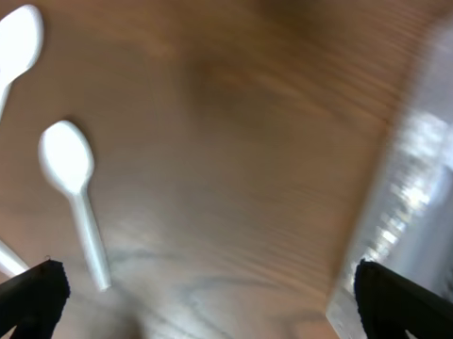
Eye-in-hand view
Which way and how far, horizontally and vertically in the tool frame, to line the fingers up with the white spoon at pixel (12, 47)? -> 183 millimetres left; 50 millimetres up.
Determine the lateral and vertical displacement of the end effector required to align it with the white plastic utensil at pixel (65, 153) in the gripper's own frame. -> 137 millimetres left; 44 millimetres down.
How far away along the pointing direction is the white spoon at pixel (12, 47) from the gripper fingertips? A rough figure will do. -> 235 millimetres.
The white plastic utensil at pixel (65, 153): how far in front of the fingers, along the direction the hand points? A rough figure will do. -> 201 millimetres.
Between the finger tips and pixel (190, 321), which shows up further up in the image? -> The finger tips.
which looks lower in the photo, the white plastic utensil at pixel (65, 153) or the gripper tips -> The gripper tips.
